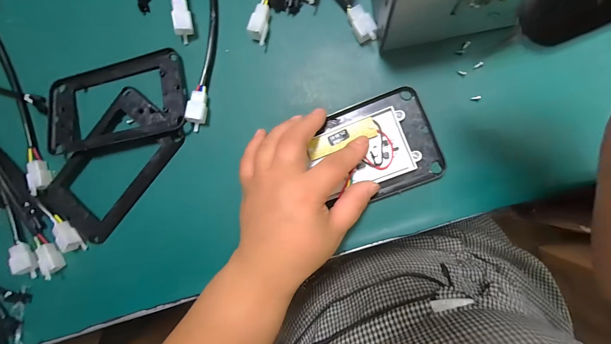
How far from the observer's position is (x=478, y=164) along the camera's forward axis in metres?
0.25

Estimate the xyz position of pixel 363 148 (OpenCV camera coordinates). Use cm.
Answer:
(5.1, -2.1, 24.2)

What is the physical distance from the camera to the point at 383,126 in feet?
0.83

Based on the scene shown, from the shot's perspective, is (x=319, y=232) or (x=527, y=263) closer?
(x=319, y=232)

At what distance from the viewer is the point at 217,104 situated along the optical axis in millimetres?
285

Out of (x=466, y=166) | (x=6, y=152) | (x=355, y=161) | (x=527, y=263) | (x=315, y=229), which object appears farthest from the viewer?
(x=527, y=263)

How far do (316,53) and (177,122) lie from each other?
0.510 ft

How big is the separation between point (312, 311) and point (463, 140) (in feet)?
0.78

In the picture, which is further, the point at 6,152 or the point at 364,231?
the point at 6,152

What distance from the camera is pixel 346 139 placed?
257 millimetres

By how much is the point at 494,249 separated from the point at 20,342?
23.24 inches

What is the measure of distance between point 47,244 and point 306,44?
35.0 cm

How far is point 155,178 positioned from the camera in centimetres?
29.2

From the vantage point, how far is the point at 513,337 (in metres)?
0.19

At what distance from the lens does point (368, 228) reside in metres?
0.26

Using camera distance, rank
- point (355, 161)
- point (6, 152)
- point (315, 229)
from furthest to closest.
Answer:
point (6, 152), point (355, 161), point (315, 229)

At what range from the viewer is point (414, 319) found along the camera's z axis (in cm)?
23.6

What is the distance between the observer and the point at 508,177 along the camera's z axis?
0.24 m

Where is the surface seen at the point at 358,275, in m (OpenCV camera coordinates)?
(0.060, 0.118, 0.316)

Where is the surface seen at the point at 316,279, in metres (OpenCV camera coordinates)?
(0.015, 0.139, 0.359)

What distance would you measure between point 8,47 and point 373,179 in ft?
1.45

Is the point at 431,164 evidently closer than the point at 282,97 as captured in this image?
Yes

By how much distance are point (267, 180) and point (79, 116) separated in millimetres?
240
